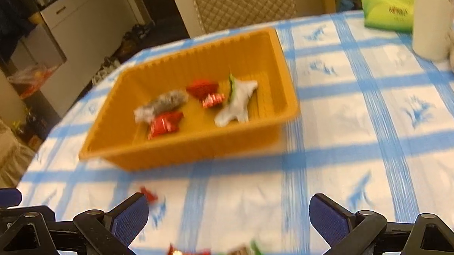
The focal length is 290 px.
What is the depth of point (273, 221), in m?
0.269
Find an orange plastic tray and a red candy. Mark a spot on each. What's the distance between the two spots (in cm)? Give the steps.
Orange plastic tray: at (252, 55), depth ~ 44.0 cm
Red candy: at (199, 90), depth ~ 41.2 cm
Offset in the image plane ~ 10.0 cm
Depth offset = 44.0 - 41.2 = 2.8 cm
Distance = sqrt(offset in the image plane**2 + depth offset**2) = sqrt(10.0**2 + 2.8**2) = 10.4 cm
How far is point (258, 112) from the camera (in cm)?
38.7
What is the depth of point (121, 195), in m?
0.353
